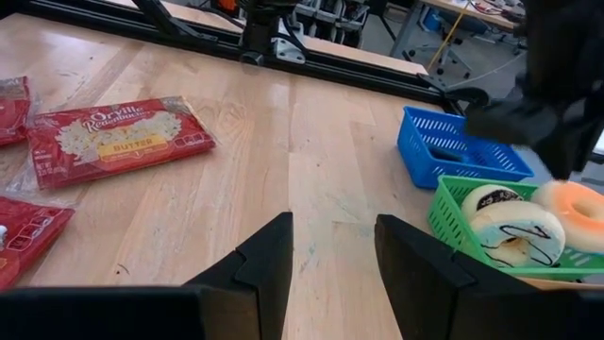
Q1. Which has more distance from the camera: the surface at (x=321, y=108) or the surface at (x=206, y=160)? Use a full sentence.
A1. Of the surface at (x=206, y=160) and the surface at (x=321, y=108), the one sitting further away is the surface at (x=321, y=108).

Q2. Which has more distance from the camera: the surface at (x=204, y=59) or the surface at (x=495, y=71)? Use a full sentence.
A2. Of the surface at (x=495, y=71) and the surface at (x=204, y=59), the one sitting further away is the surface at (x=495, y=71).

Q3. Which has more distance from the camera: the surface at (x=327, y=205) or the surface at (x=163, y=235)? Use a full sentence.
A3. Of the surface at (x=163, y=235) and the surface at (x=327, y=205), the one sitting further away is the surface at (x=327, y=205).

